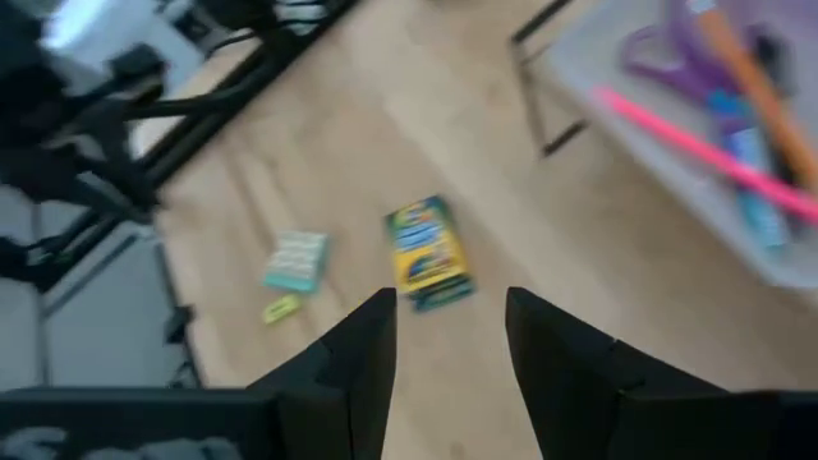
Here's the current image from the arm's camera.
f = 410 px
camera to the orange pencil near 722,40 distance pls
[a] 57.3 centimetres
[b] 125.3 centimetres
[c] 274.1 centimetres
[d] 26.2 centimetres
d
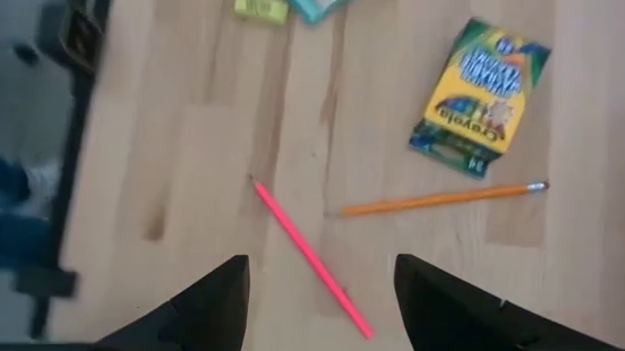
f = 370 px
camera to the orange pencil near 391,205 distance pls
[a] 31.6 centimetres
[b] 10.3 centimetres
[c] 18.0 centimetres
a
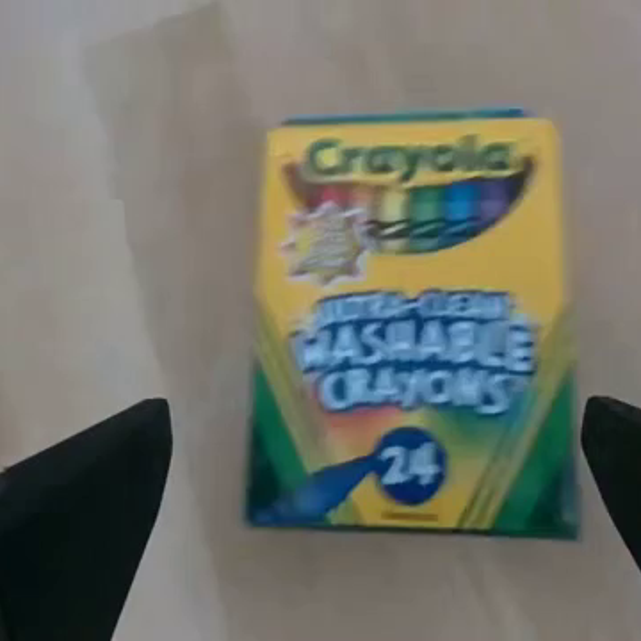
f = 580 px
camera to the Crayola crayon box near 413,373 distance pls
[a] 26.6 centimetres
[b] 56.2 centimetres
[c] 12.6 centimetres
c
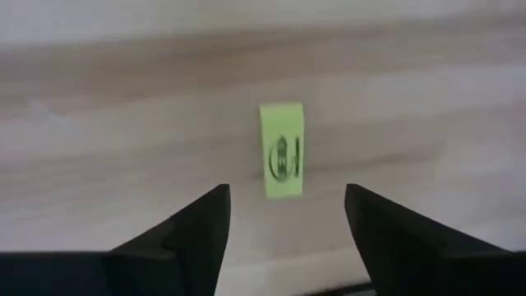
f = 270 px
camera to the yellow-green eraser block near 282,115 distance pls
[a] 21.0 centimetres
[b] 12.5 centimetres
b
